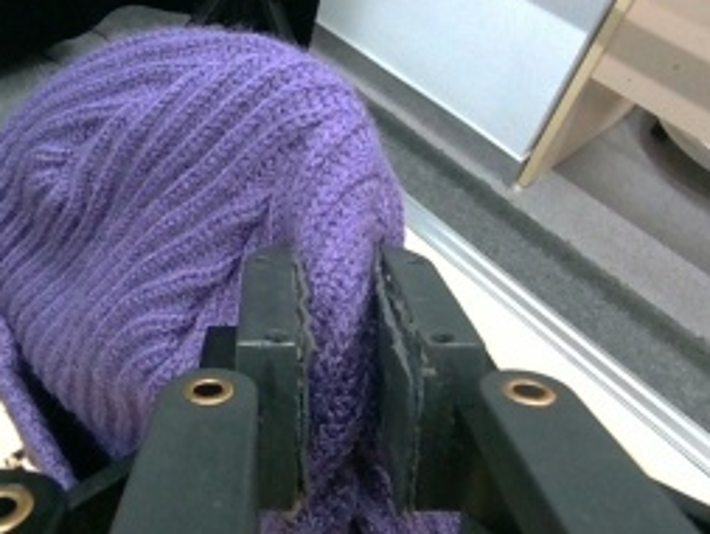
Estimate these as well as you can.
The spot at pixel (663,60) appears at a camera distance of 122.4cm.
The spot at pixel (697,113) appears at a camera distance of 123.3cm.
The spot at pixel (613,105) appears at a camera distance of 164.8cm.
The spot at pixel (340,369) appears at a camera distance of 9.5cm.
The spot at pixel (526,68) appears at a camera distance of 139.2cm.
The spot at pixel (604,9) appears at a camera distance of 122.2cm.
